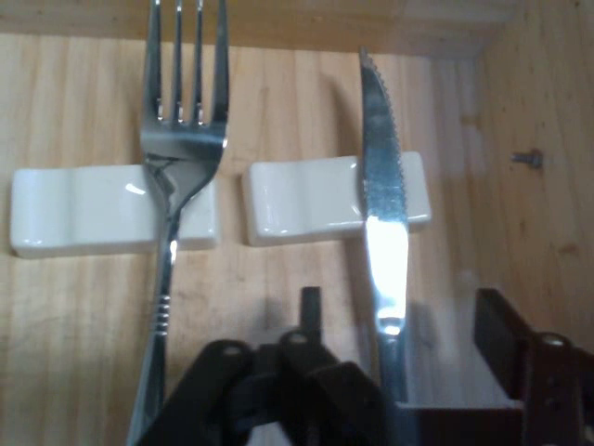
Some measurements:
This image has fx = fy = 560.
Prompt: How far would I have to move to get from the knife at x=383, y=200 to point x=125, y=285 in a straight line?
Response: About 107 millimeters

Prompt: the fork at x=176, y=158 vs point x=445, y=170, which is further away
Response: Point x=445, y=170

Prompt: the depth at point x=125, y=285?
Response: About 220 millimeters

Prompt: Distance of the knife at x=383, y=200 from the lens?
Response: About 225 millimeters

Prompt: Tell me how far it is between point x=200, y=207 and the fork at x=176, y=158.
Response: About 22 millimeters

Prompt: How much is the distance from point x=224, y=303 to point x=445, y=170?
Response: About 113 millimeters

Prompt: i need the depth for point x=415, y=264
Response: About 239 millimeters

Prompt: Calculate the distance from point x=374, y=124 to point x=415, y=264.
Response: About 62 millimeters

